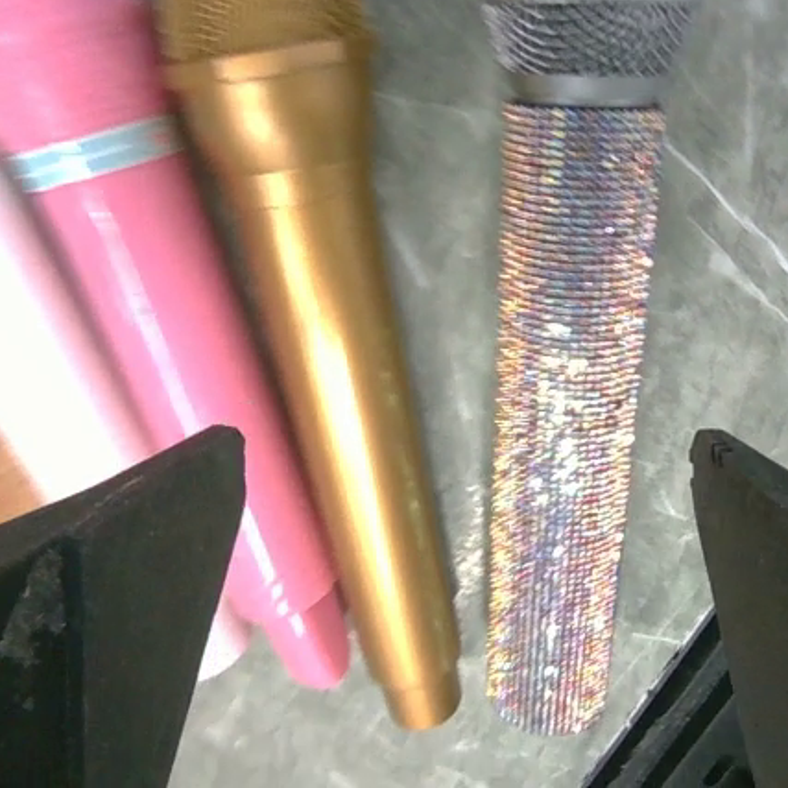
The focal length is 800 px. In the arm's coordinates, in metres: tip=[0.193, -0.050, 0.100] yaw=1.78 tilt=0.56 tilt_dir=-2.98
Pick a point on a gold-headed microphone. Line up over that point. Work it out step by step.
Gold-headed microphone: pixel (264, 30)
Spot straight below the gripper: (467, 309)
Offset right in the picture ≈ -0.041 m
Offset up in the picture ≈ 0.075 m
Picture right, in the arm's axes = (cos(yaw), sin(yaw)) = (cos(1.78), sin(1.78)) = (-0.208, 0.978)
Picture up, in the arm's axes = (-sin(yaw), cos(yaw)) = (-0.978, -0.208)
Move = offset right × picture right + offset up × picture up = -0.041 × (-0.208, 0.978) + 0.075 × (-0.978, -0.208) = (-0.065, -0.056) m
New position = tip + move = (0.193, -0.050) + (-0.065, -0.056) = (0.128, -0.106) m
Length of the move = √((-0.065)² + (-0.056)²) = 0.086 m
Lined up to begin with (within 0.02 m)? 0.086 ≥ 0.02, so no
